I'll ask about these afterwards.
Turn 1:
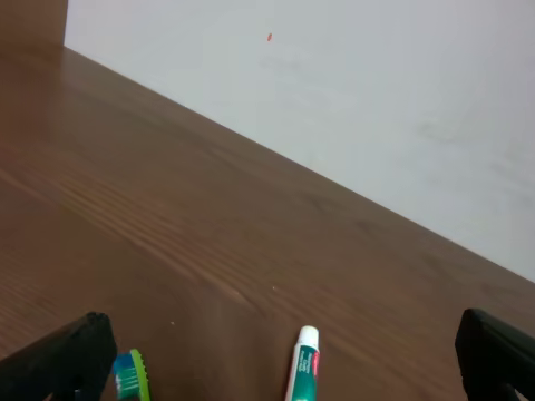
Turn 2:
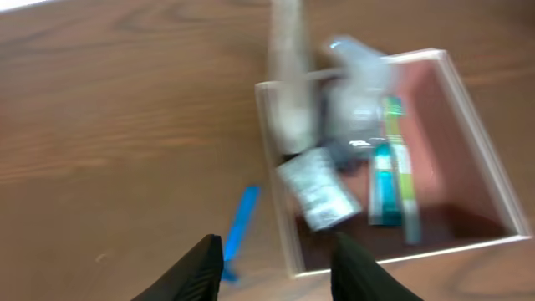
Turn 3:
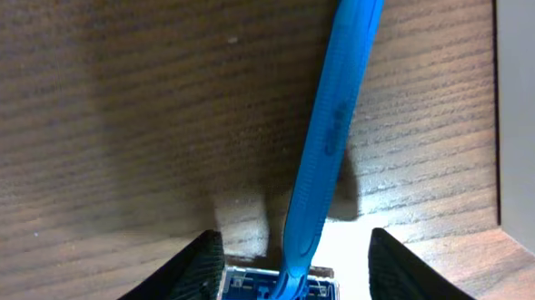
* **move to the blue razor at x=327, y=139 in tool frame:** Right by 0.011 metres, then up by 0.038 metres, then back by 0.000 metres
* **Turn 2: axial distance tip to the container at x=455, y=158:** 0.179 metres
